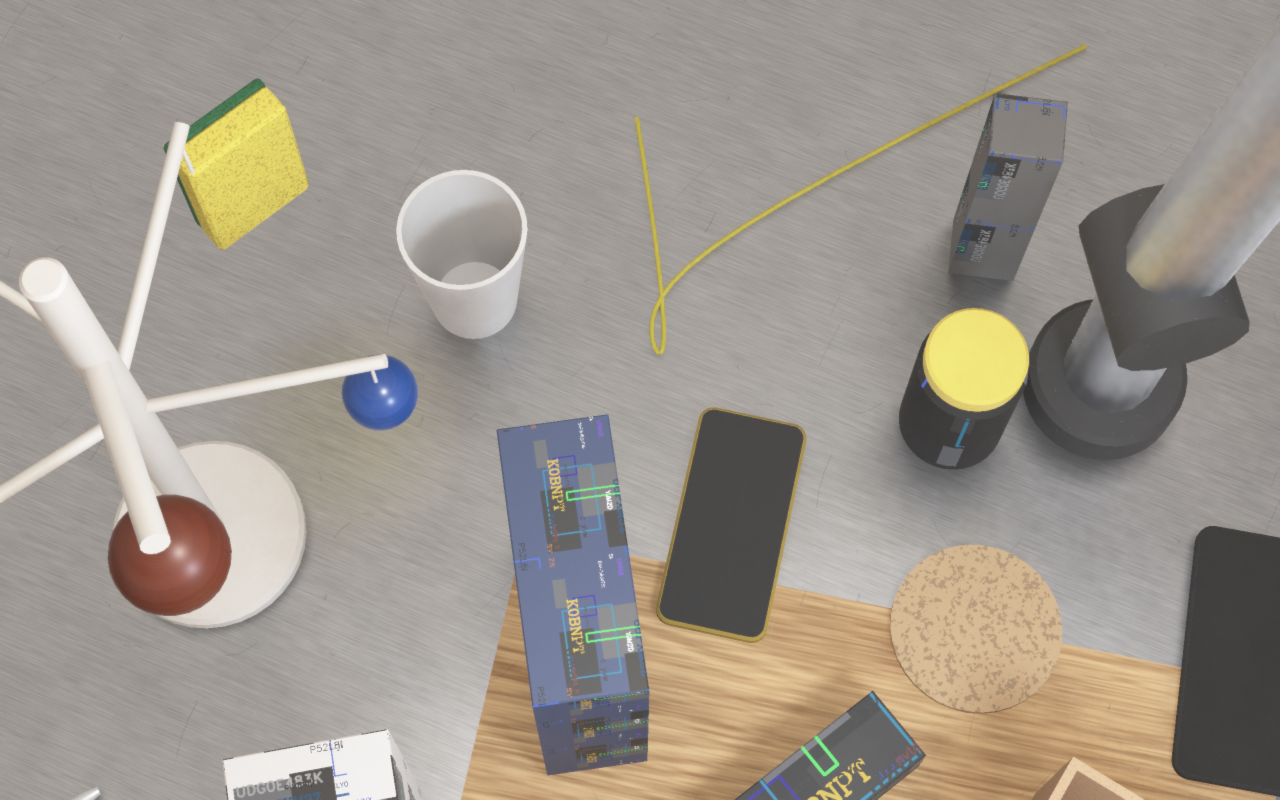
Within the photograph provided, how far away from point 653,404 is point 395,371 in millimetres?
284

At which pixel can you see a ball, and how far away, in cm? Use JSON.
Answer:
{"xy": [381, 396], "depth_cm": 112.8}

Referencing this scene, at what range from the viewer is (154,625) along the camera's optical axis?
1.336 m

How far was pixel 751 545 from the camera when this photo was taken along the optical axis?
1.343m

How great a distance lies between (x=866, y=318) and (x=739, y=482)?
14.1cm

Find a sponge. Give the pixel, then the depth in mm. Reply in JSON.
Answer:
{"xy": [241, 164], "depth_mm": 1185}

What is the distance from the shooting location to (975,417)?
1.274 metres

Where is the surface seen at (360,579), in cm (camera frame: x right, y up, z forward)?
(-17.2, -11.0, 134.6)

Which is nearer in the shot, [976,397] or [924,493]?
[976,397]

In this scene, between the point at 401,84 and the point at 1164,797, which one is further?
the point at 401,84

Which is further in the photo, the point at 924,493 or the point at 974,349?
the point at 924,493

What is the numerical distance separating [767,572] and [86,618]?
0.416 m

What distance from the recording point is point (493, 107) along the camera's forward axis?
1454 millimetres

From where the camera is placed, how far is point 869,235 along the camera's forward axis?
1424 millimetres

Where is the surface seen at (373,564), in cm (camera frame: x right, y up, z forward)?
(-16.4, -10.1, 134.9)

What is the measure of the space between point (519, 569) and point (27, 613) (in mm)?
372

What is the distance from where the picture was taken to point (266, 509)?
134.6 centimetres

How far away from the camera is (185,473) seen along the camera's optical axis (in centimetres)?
122.5

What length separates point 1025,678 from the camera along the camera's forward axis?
132.0cm
